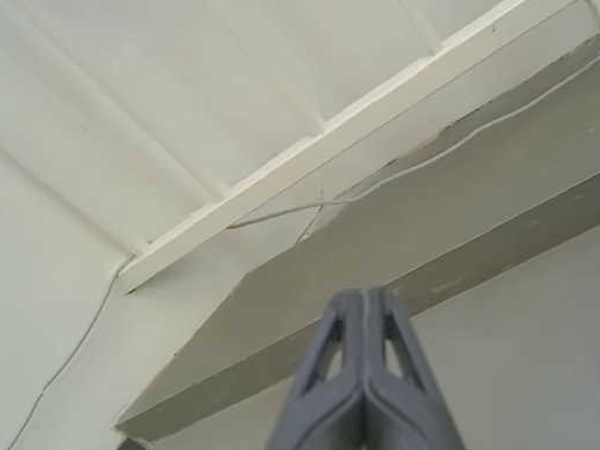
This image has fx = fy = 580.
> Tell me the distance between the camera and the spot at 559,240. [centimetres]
68.1
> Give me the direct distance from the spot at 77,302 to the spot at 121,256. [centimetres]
9.9
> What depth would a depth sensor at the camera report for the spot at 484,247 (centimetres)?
70.1
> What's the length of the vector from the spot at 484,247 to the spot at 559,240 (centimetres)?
9.0
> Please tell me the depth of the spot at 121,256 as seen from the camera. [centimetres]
96.8
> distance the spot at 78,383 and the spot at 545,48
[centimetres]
91.6
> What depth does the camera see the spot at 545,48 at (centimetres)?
86.5
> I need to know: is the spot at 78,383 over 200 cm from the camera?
nope
